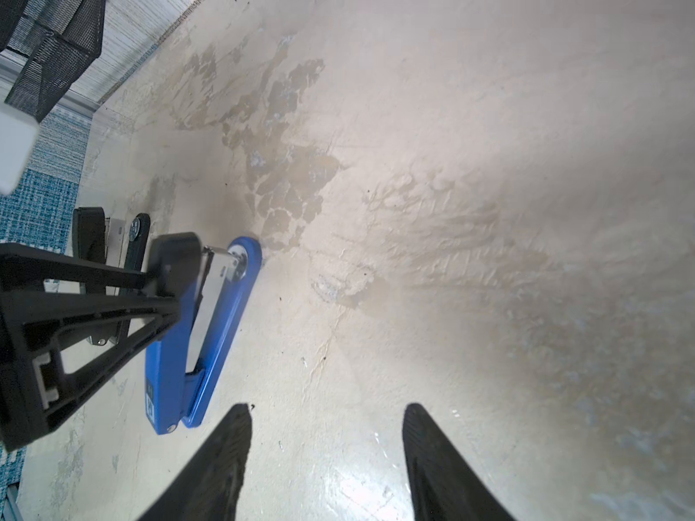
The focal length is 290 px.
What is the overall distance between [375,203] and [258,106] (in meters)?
0.16

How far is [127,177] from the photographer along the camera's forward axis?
1.359ft

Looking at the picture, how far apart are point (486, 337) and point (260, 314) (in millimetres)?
151

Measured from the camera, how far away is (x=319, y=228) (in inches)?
7.88

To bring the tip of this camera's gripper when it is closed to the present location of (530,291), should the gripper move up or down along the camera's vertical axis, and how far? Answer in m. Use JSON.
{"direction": "up", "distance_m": 0.037}

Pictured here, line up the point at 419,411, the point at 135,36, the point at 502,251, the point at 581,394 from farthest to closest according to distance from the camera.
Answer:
1. the point at 135,36
2. the point at 502,251
3. the point at 581,394
4. the point at 419,411

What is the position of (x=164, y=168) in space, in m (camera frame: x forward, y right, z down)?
(0.350, -0.230, -0.107)

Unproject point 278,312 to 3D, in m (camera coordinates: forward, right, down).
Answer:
(0.209, -0.051, 0.035)

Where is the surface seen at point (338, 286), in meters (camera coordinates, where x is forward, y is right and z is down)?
(0.185, -0.007, 0.016)

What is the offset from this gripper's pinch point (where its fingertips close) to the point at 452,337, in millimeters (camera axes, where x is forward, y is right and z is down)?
(52, 58, -14)

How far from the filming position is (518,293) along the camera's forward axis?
0.14 m

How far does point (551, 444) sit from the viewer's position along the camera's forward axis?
0.12 meters

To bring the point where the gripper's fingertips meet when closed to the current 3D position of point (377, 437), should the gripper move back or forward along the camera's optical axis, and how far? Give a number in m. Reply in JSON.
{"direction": "forward", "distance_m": 0.064}

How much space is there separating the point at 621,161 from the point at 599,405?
89 millimetres

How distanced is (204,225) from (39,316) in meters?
0.17

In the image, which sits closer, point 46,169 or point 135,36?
point 135,36

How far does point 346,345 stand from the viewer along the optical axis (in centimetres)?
17.6

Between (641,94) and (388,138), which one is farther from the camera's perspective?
(388,138)

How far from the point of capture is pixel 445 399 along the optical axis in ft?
0.47

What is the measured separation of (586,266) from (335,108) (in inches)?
6.68

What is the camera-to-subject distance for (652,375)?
0.11 metres

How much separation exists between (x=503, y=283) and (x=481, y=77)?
0.10 m

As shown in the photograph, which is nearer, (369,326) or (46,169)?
(369,326)

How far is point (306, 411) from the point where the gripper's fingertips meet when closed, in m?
0.10

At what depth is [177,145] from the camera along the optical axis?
13.33 inches

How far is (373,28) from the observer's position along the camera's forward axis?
0.20 meters

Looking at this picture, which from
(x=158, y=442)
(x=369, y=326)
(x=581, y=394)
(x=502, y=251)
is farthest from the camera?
(x=158, y=442)
